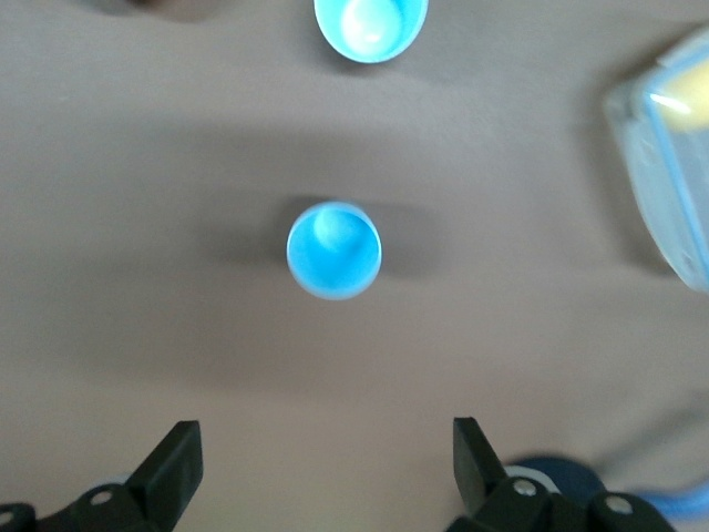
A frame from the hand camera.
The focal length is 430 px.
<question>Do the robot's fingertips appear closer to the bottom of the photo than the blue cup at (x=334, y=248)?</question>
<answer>yes</answer>
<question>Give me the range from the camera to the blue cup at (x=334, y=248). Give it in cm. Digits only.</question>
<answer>42.1</answer>
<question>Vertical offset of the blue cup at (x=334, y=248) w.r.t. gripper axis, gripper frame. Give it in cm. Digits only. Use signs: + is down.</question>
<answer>-4.8</answer>
